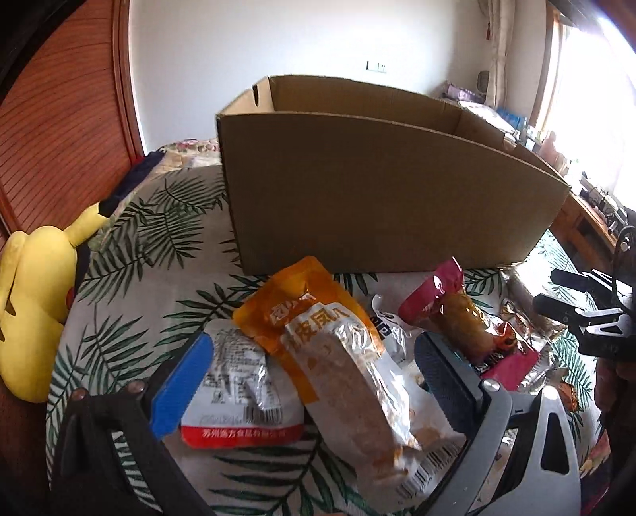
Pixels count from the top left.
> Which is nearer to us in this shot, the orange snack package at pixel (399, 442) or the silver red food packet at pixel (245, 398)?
The orange snack package is closer to the camera.
